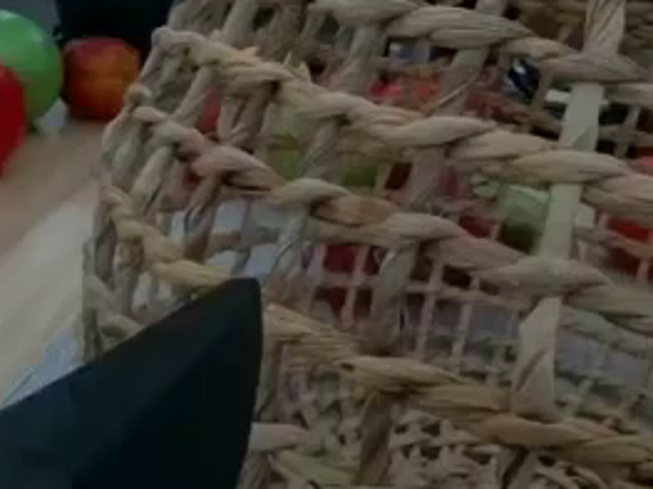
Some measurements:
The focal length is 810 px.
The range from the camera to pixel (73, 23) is 68.3 centimeters.
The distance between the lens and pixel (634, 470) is 12.3 centimeters.
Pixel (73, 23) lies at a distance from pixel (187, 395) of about 66.5 centimeters.
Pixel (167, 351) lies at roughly 8.4 centimeters from the camera.
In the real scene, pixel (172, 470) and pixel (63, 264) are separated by 39.8 centimeters, point to point.
